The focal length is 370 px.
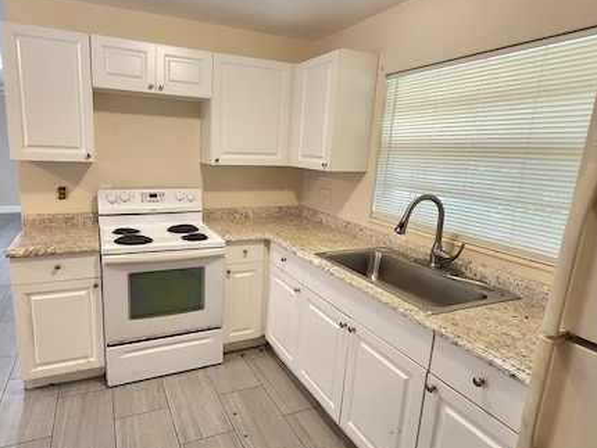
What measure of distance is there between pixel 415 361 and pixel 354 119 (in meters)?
1.53

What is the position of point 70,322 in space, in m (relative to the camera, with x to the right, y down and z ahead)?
(-1.32, 0.57, 1.97)

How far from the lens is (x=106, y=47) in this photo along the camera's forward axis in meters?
2.03

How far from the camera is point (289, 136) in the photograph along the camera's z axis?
2.73 metres

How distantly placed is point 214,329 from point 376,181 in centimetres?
143

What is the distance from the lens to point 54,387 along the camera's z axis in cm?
203

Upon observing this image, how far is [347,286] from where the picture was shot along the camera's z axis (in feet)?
5.74

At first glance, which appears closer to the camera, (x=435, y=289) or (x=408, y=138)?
(x=435, y=289)

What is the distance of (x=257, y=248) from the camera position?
2.46 m

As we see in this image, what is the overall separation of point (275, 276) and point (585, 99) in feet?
5.65

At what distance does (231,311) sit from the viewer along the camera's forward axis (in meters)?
2.46

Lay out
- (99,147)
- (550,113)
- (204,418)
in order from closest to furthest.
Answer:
1. (550,113)
2. (204,418)
3. (99,147)

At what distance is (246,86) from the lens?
2.51m

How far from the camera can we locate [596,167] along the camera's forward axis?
0.85 meters

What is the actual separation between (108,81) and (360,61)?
5.03ft

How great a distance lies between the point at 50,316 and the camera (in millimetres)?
1918

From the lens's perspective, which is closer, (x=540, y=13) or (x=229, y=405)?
(x=540, y=13)

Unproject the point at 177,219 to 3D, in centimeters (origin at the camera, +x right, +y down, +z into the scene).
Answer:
(-88, -3, 255)

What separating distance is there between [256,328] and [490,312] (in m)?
1.57

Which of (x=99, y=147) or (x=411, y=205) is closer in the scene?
(x=411, y=205)

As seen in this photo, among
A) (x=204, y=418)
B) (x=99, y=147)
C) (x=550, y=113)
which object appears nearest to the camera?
(x=550, y=113)

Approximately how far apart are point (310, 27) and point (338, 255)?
5.50ft

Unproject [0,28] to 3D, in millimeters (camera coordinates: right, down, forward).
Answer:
(-1569, -1030, 1758)
